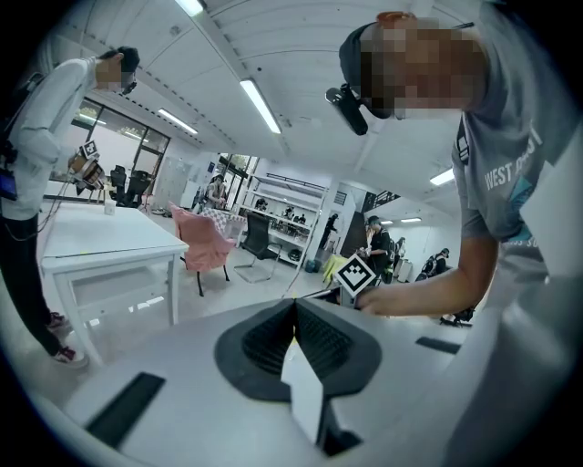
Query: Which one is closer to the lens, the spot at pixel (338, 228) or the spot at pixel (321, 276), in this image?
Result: spot at pixel (321, 276)
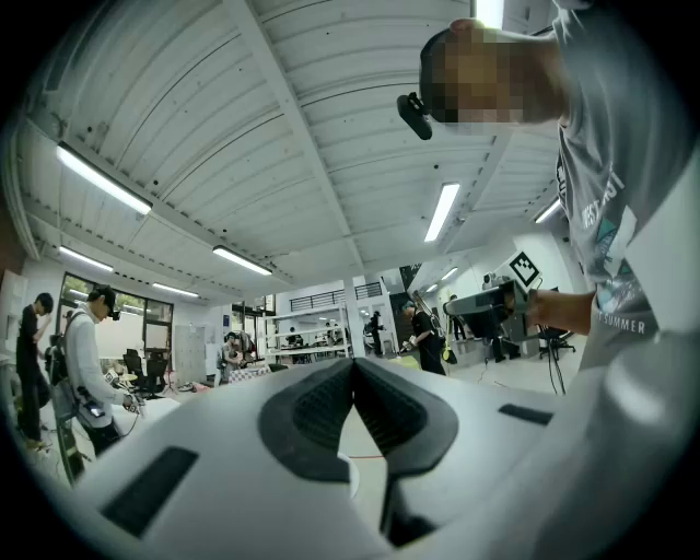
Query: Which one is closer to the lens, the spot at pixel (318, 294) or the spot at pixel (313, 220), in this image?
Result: spot at pixel (313, 220)
